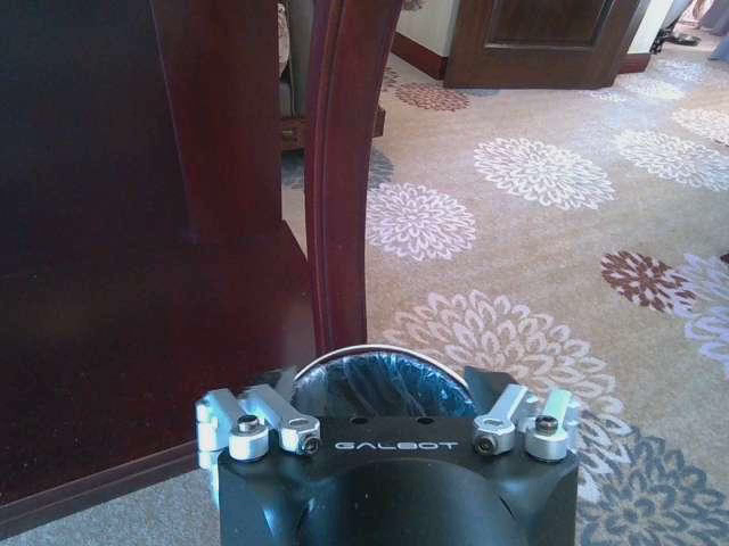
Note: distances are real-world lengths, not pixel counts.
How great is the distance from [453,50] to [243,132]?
1.356 m

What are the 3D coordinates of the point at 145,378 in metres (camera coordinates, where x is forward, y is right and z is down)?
(0.636, -0.309, 0.149)

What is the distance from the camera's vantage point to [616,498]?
63.3cm

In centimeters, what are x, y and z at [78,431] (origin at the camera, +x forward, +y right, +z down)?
(57.1, -36.6, 20.4)

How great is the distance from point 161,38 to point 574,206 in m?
1.084

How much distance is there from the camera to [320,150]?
43.8 centimetres

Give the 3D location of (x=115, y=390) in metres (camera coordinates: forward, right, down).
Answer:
(0.618, -0.342, 0.162)

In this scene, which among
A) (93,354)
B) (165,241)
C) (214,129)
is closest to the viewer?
(93,354)

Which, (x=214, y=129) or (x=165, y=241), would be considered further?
(x=165, y=241)

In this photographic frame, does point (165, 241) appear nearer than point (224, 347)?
No

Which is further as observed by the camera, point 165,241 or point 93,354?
point 165,241

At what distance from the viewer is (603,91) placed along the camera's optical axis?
205.2cm

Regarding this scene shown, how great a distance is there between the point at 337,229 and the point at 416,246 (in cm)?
56.2

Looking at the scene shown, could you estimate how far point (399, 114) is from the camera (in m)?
1.619

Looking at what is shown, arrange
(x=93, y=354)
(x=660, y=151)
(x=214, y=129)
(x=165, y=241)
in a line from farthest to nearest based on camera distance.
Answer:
(x=660, y=151) > (x=165, y=241) > (x=214, y=129) > (x=93, y=354)

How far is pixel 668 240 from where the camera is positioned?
1157 mm

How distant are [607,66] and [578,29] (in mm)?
311

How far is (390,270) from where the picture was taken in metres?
0.963

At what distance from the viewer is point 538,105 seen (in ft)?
5.992

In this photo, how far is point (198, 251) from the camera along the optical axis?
0.843 metres

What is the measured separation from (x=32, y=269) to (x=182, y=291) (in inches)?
9.99

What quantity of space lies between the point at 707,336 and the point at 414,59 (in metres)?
1.671

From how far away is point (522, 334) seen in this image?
2.809 feet
